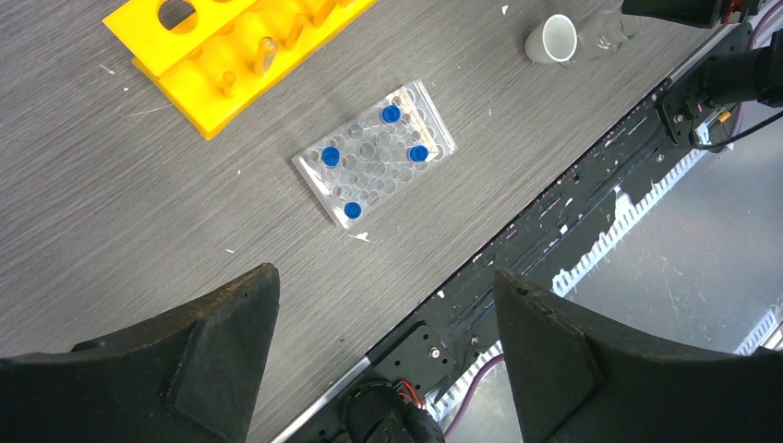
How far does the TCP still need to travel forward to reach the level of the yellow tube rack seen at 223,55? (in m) 0.220
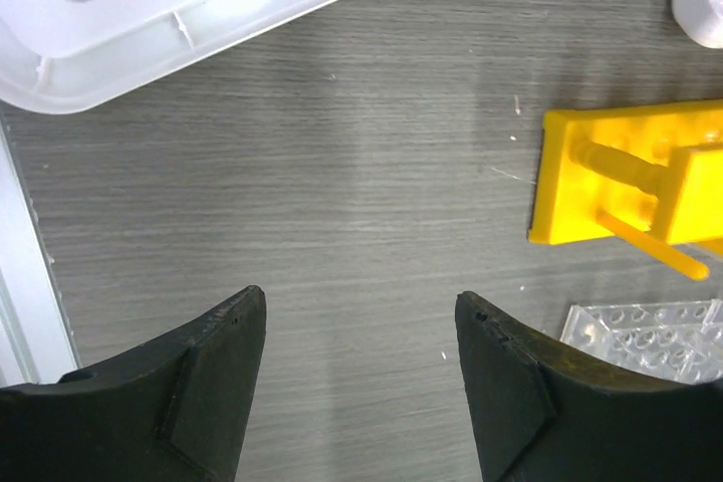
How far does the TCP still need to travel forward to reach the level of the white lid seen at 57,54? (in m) 0.083
